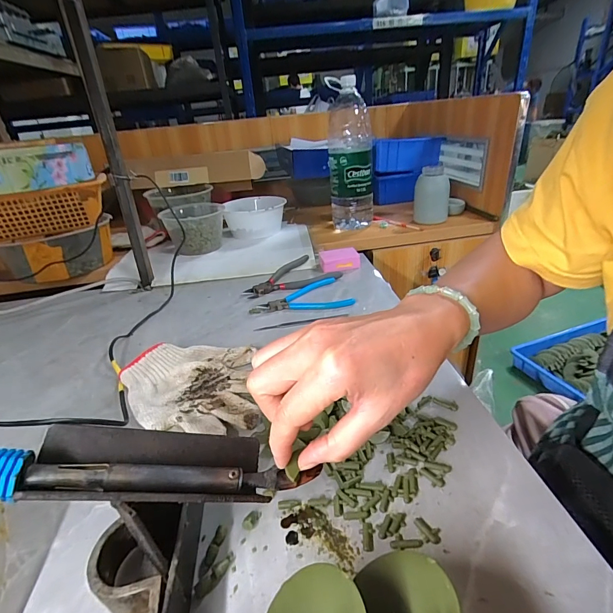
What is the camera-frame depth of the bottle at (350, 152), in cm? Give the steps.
Edges: (350, 74), (350, 230)
Physical size across the line of sight: about 36.7 cm
Size in the image = 230 - 74 = 156 px
Focal length: about 360 px
Depth = focal length * physical size / size in the image = 360 * 36.7 / 156 = 84.7 cm
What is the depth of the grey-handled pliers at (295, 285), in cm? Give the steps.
Edges: (248, 295), (341, 271)
Physical size across the line of sight: about 17.9 cm
Size in the image = sqrt((341 - 248)^2 + (295 - 271)^2) = 96 px
Depth = focal length * physical size / size in the image = 360 * 17.9 / 96 = 67.1 cm
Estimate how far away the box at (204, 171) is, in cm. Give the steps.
Edges: (130, 171), (264, 163)
Physical size across the line of sight: about 37.0 cm
Size in the image = sqrt((264 - 130)^2 + (171 - 163)^2) = 134 px
Depth = focal length * physical size / size in the image = 360 * 37.0 / 134 = 99.4 cm
